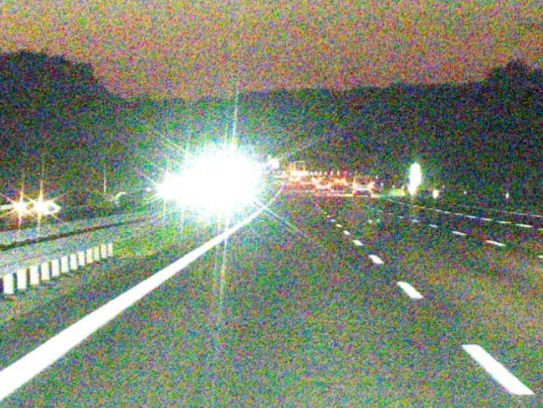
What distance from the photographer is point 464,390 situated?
2127 centimetres

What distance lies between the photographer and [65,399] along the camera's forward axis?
20.8 m

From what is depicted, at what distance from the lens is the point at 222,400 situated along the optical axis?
2024 cm

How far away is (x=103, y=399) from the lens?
20.3 m

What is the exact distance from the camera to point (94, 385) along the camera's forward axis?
21.5m

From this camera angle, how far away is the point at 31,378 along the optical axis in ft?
73.9
